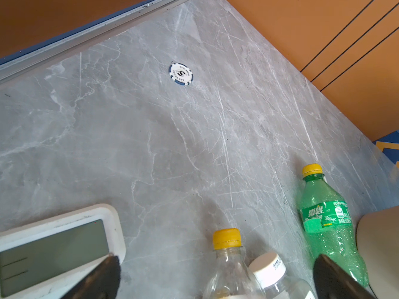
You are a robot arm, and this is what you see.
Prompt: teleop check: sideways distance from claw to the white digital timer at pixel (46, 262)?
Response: left: 12.4 cm

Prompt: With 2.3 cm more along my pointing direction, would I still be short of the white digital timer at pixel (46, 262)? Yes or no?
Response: yes

